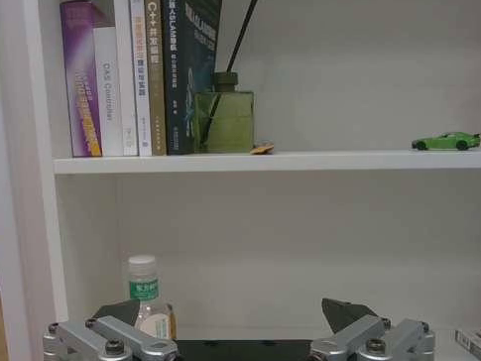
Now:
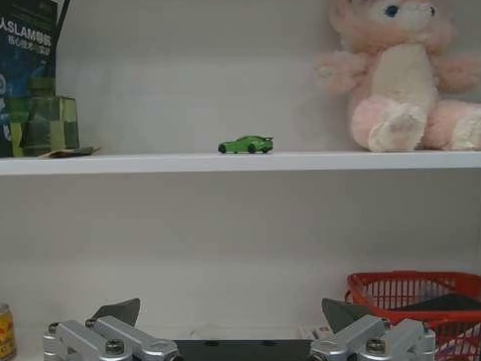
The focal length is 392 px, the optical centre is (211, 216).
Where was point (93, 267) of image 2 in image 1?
[239, 266]
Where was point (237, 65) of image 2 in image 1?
[404, 60]
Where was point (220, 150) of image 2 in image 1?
[416, 147]
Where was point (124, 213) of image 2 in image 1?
[275, 211]
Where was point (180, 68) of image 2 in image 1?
[343, 64]
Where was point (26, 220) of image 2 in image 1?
[173, 218]
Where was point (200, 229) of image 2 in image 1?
[353, 228]
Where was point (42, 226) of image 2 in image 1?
[189, 224]
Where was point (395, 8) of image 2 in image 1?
out of view
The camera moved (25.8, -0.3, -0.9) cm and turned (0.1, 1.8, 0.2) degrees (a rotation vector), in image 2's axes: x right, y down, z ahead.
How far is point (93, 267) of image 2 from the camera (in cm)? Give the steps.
Match in image 1: (239, 266)
Lens distortion: small
Corrected for the turn = (239, 266) rotated by (-0.1, -1.8, -0.2) degrees = (227, 267)
Shift in x = 227 − 93 = 134 px
Pixels from centre = 227 − 211 = 16 px
Depth = (focal length × move right − pixels from centre × move ahead) / shift = (392 × 25.8 − 16 × (-0.9)) / 134 = (10113.6 − (-14.4)) / 134 = 10128 / 134 = 75.6 cm
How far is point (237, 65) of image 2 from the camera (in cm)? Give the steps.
Match in image 1: (404, 60)
Lens distortion: small
Corrected for the turn = (404, 60) rotated by (-0.1, -1.8, -0.2) degrees = (388, 62)
Shift in x = 388 − 237 = 151 px
Pixels from centre = 388 − 211 = 177 px
Depth = (focal length × move right − pixels from centre × move ahead) / shift = (392 × 25.8 − 177 × (-0.9)) / 151 = (10113.6 − (-159.3)) / 151 = 10272.9 / 151 = 68.0 cm
